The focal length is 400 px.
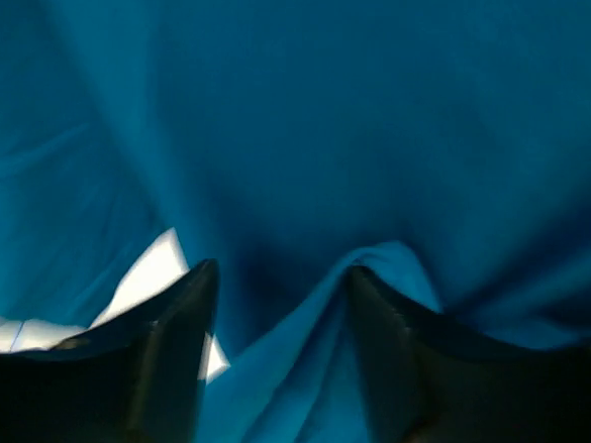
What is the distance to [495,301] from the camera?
142 millimetres

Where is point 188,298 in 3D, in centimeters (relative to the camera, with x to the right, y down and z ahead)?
(-2.9, 2.1, 10.5)

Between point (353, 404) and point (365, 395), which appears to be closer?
point (365, 395)

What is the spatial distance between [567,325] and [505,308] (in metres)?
0.02

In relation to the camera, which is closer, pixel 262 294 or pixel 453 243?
pixel 453 243

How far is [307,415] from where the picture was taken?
14.5 cm

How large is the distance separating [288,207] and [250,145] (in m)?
0.03

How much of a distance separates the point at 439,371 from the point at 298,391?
9.2cm

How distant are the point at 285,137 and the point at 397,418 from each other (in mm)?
98

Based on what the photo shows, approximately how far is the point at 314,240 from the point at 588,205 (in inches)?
3.60

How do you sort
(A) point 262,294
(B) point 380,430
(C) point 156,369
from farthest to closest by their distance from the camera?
(A) point 262,294 → (B) point 380,430 → (C) point 156,369

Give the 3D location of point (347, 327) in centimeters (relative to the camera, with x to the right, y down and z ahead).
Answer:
(1.9, 3.8, 14.2)

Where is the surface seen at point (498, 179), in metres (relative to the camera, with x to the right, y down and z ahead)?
(0.064, -0.013, 0.125)

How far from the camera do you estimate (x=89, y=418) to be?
0.188 feet

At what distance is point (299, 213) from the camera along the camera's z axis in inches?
6.16

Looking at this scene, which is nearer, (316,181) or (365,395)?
(365,395)

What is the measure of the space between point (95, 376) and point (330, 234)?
11.1 cm

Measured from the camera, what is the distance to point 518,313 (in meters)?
0.14

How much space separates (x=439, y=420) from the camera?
0.07 m

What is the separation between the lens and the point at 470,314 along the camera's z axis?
5.80 inches

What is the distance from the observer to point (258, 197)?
16.0 cm

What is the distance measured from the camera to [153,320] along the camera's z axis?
89mm

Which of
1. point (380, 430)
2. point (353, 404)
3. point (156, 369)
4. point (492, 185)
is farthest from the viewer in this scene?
point (353, 404)
